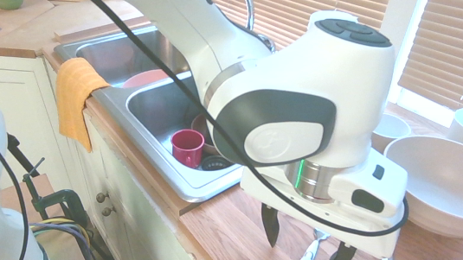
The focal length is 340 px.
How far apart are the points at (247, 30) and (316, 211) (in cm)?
23.2
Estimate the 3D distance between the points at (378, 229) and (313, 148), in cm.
14.6
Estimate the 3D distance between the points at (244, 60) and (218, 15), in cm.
6.9
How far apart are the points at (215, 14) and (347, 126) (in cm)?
17.3
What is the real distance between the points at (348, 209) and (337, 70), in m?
0.18
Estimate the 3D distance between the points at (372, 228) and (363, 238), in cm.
2.1
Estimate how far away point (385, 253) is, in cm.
38.0
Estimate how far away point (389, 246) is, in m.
0.37
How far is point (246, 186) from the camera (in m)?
0.47
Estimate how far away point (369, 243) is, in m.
0.39
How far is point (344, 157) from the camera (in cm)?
33.9
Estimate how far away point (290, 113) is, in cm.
28.2
